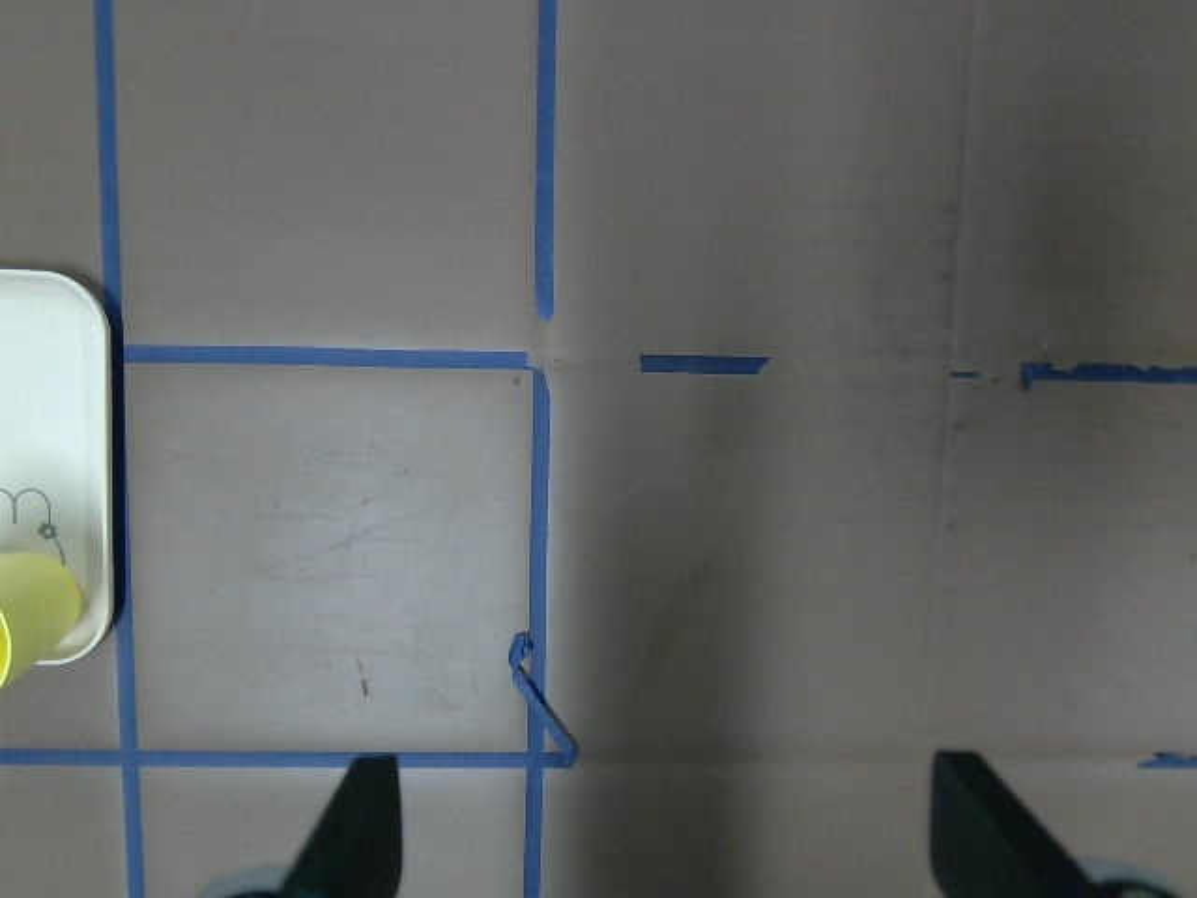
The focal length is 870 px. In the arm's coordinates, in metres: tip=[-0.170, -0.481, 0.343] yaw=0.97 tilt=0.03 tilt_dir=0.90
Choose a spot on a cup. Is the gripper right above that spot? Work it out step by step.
Cup: at (40, 590)
Spot straight below the gripper: (605, 487)
Error right in the picture ≈ -0.302 m
Error up in the picture ≈ -0.047 m
Picture right, in the arm's axes = (cos(yaw), sin(yaw)) = (cos(0.97), sin(0.97)) = (0.565, 0.825)
Picture up, in the arm's axes = (-sin(yaw), cos(yaw)) = (-0.825, 0.565)
Move = error right × picture right + error up × picture up = -0.302 × (0.565, 0.825) + (-0.047) × (-0.825, 0.565) = (-0.132, -0.276) m
Goal = tip + move = (-0.170, -0.481) + (-0.132, -0.276) = (-0.302, -0.757) m
Distance to move = √((-0.132)² + (-0.276)²) = 0.306 m
Lined up (within 0.02 m)? 0.306 ≥ 0.02, so no
